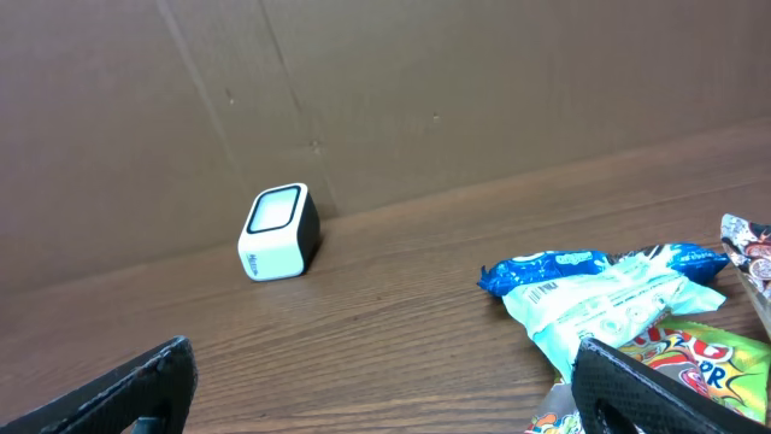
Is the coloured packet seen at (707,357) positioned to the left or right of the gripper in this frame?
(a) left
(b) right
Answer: (b) right
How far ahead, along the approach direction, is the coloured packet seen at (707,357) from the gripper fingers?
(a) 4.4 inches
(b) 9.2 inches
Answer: (a) 4.4 inches
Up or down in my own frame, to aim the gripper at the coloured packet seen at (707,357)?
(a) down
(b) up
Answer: (a) down
